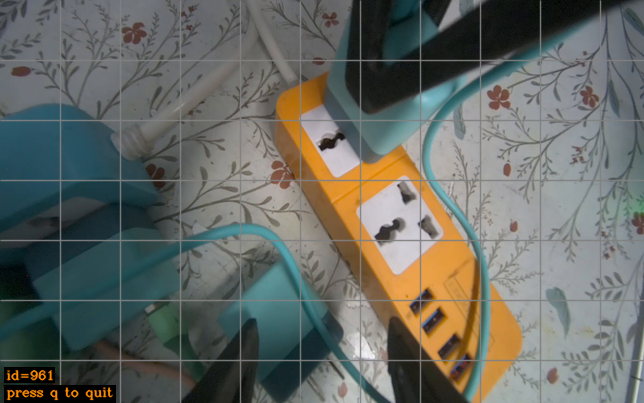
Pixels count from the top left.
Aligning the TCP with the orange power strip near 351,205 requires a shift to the right.
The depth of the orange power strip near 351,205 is 11 centimetres.
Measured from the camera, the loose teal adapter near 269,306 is 10 centimetres away.
